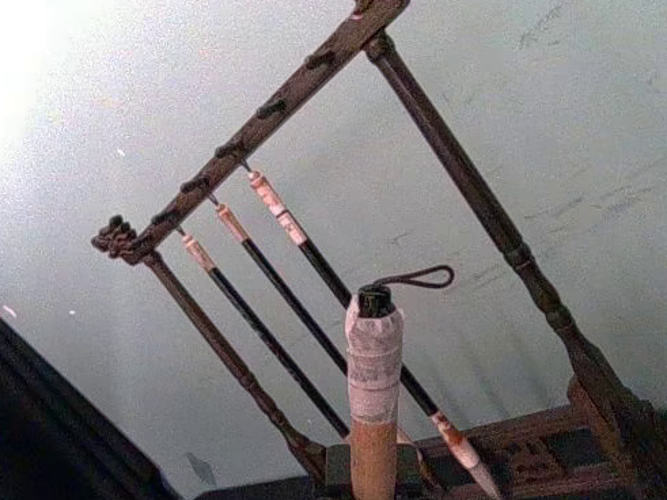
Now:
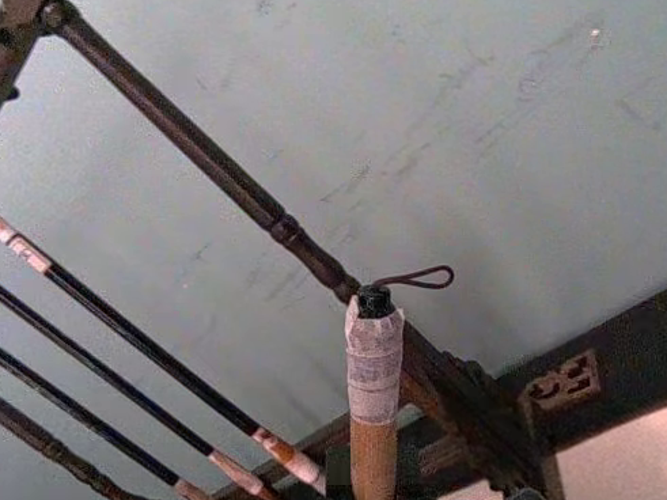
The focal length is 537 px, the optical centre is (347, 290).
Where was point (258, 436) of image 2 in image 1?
[436, 418]
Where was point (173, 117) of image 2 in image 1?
[450, 145]
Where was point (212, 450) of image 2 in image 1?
hidden
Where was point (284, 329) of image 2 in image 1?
[454, 322]
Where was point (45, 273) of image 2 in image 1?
[299, 246]
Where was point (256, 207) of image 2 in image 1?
[500, 232]
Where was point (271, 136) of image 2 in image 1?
[496, 153]
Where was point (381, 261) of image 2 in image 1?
[568, 285]
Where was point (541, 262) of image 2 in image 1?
out of view
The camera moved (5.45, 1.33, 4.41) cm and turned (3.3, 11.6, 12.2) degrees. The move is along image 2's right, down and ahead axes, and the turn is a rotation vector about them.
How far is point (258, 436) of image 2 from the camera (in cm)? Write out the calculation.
In image 1: (436, 418)
Lens distortion: small
With the camera's turn undone = (436, 418) rotated by (-3.3, -11.6, -12.2) degrees = (356, 438)
Parallax in x = 356 − 258 = 98 px
Pixels from centre = 356 − 347 = 9 px
Depth = (focal length × move right − pixels from centre × move ahead) ÷ parallax = (537 × 5.45 − 9 × 4.41) ÷ 98 = (2926.65 − 39.69) ÷ 98 = 2886.96 ÷ 98 = 29.5 cm
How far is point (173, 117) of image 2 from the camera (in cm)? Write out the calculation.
In image 1: (450, 145)
Lens distortion: small
With the camera's turn undone = (450, 145) rotated by (-3.3, -11.6, -12.2) degrees = (311, 173)
Parallax in x = 311 − 173 = 138 px
Pixels from centre = 311 − 347 = -36 px
Depth = (focal length × move right − pixels from centre × move ahead) ÷ parallax = (537 × 5.45 − (-36) × 4.41) ÷ 138 = (2926.65 − (-158.76)) ÷ 138 = 3085.41 ÷ 138 = 22.4 cm
